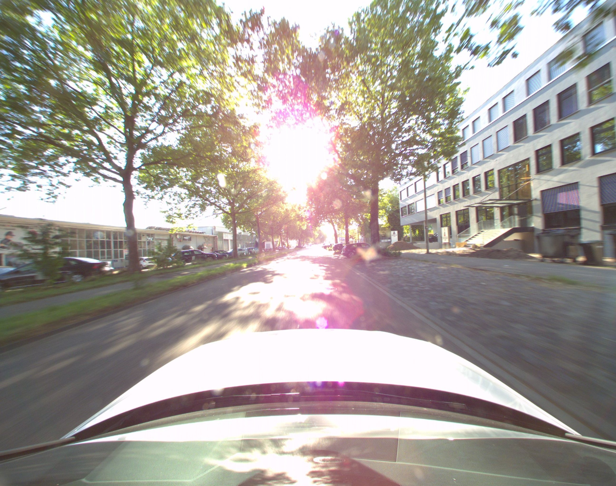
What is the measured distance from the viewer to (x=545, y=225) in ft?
59.3

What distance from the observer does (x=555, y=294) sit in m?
5.21

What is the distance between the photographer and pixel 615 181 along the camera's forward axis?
1367 cm

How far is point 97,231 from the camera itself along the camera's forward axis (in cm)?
2829

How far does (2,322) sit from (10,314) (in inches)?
67.6

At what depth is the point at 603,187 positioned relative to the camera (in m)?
14.3

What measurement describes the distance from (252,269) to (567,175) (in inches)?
902

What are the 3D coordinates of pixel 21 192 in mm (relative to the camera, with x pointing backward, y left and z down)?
(-11856, 14938, -2492)

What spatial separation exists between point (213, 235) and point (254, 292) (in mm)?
53678

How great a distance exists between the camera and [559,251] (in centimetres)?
950

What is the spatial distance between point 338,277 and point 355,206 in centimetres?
1609

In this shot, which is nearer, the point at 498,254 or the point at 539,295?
the point at 539,295

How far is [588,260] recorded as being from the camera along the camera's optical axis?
8.77m

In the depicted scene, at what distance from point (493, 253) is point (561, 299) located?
31.1 ft

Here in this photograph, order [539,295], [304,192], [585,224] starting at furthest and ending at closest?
1. [304,192]
2. [585,224]
3. [539,295]

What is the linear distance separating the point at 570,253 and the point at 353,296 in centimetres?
968

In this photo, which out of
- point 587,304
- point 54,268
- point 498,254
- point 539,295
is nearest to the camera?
point 587,304

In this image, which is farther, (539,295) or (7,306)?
(7,306)

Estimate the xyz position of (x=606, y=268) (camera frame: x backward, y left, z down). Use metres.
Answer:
(-7.05, -9.01, 0.81)

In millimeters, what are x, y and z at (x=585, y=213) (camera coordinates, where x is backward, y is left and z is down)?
(-15200, -18028, -1832)

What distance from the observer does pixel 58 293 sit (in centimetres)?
805

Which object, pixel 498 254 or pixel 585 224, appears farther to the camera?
pixel 585 224

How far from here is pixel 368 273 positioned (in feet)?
35.6
